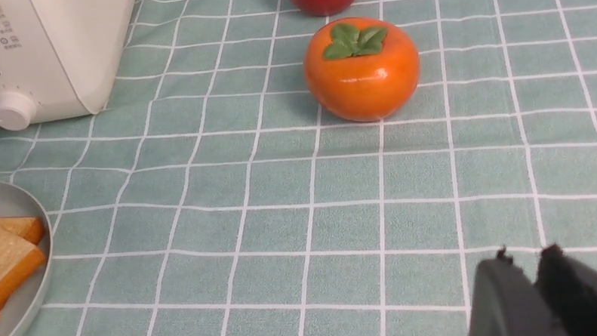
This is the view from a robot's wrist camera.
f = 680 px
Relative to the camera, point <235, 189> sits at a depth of 50 cm.
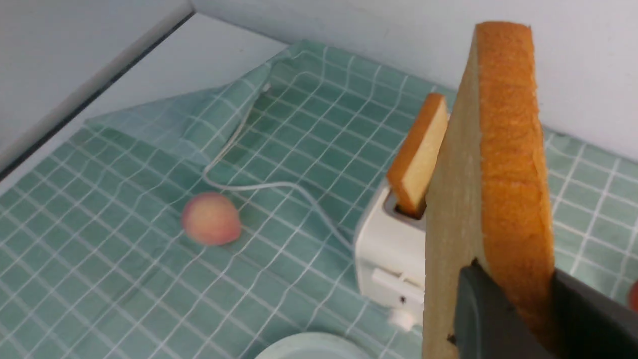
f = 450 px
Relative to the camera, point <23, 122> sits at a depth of 90 cm.
